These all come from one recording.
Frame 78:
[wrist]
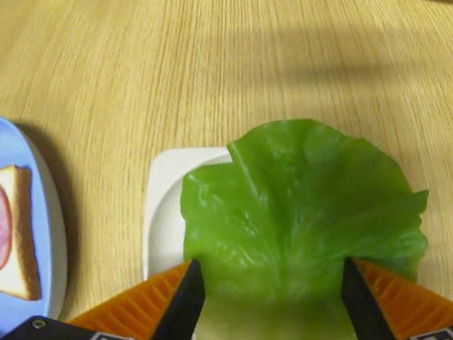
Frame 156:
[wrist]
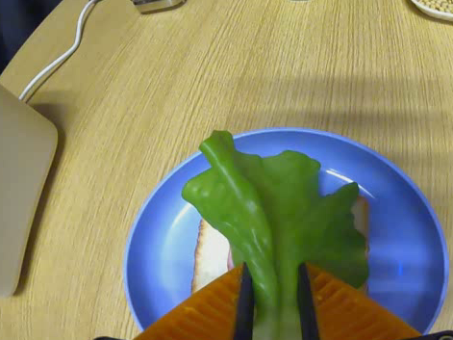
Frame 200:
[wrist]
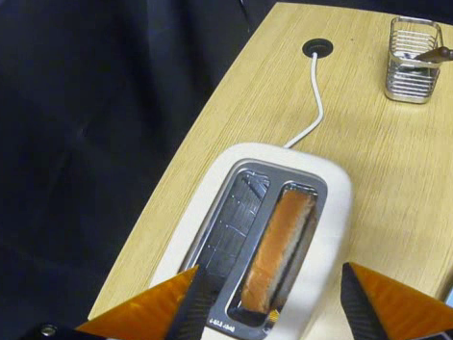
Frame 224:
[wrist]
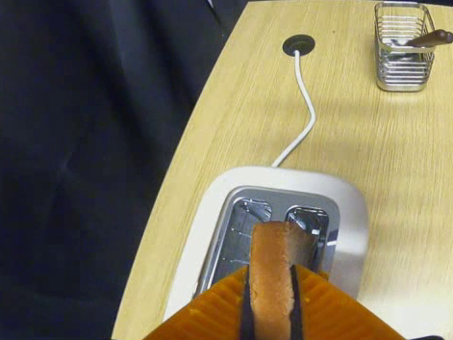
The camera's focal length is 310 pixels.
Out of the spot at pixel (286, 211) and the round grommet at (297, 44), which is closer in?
spot at pixel (286, 211)

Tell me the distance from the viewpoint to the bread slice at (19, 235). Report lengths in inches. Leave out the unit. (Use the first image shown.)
7.0

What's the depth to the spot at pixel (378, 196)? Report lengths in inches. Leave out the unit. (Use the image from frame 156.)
7.5

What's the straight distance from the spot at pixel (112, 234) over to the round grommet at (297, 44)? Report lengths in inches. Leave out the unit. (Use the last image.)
24.1

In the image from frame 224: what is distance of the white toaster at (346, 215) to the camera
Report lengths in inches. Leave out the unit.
7.2

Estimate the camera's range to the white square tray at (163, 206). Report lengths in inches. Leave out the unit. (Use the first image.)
6.9

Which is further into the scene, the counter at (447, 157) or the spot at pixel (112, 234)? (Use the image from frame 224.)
spot at pixel (112, 234)

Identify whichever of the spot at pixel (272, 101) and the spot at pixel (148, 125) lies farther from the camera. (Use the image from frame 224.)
spot at pixel (148, 125)

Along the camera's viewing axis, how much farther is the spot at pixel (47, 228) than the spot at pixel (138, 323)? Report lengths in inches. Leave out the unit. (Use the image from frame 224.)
7.0

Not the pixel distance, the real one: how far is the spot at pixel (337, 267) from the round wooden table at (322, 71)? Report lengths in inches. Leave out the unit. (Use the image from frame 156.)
7.7

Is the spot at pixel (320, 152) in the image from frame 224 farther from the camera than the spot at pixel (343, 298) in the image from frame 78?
Yes

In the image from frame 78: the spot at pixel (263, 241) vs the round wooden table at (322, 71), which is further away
round wooden table at (322, 71)

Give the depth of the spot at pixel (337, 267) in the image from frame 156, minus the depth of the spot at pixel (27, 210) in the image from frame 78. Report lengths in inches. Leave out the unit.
-1.5

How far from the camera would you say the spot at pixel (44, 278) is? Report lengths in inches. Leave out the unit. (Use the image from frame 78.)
7.0

